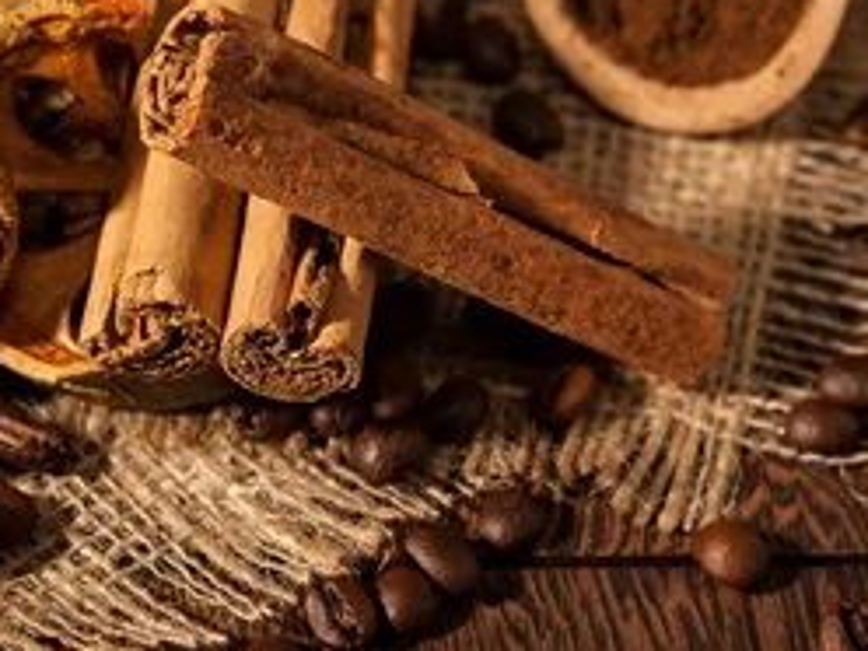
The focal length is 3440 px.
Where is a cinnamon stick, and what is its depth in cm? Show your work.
Pixel: (425, 194)
Endpoints: (152, 54), (719, 334)
Span in pixels = √((719 - 152)² + (334 - 54)²) = 632 px
Real span ≈ 8.3 cm
Depth = focal length · real span / span in pixels = 3440 · 8.3 / 632 = 45.2 cm
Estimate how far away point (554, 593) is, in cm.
45.2
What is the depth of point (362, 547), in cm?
45.2
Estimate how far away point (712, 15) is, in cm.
49.6
